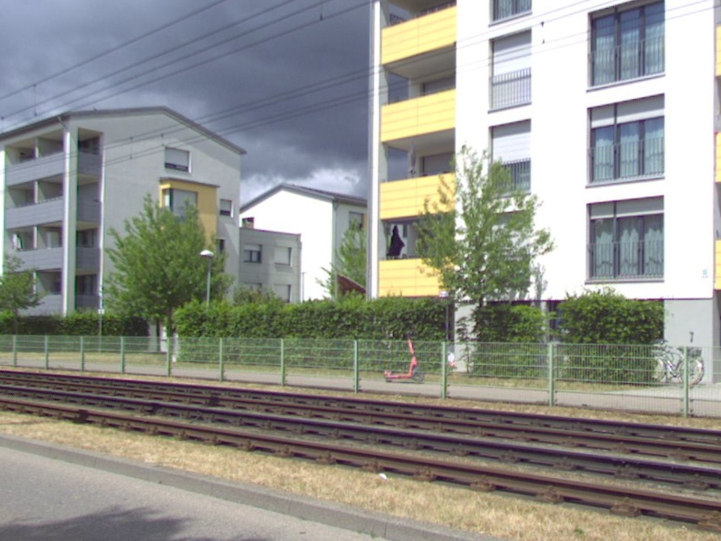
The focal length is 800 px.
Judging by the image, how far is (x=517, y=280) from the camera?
21.4 meters

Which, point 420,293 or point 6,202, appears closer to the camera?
point 420,293

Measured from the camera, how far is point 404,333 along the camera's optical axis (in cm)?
2333

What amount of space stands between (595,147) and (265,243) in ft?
127

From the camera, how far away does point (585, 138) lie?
909 inches

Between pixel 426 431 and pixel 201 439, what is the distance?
3.32 m

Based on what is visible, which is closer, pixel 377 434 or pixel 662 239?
pixel 377 434

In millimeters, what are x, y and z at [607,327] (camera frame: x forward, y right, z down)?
(18707, 5886, 1314)

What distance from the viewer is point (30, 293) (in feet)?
144

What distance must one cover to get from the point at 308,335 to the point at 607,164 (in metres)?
10.8

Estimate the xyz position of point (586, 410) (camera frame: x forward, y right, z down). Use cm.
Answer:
(1415, 407, 246)

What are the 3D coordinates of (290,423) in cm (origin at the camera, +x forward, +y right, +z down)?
(1435, -122, 264)

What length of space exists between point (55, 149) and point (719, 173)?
43190 millimetres

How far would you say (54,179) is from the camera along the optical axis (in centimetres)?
5006

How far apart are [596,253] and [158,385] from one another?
1302cm

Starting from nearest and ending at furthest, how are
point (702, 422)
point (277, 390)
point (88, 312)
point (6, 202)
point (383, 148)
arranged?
point (702, 422), point (277, 390), point (383, 148), point (88, 312), point (6, 202)

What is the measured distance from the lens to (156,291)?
32.4m

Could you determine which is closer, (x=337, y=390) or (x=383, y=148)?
(x=337, y=390)

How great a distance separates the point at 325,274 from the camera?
5972 cm

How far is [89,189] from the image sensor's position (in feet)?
168

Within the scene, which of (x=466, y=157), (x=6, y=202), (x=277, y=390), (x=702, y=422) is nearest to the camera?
(x=702, y=422)

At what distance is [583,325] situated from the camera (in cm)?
1933

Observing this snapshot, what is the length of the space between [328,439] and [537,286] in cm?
1372
